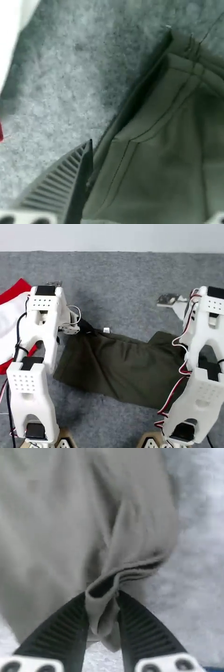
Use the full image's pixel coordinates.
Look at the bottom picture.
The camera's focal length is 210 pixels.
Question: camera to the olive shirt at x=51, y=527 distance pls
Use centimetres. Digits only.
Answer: 15.6

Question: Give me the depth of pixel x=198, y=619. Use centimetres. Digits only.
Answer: 17.9

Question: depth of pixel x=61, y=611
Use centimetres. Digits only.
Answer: 10.3

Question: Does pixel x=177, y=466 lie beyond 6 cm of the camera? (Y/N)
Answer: Y.

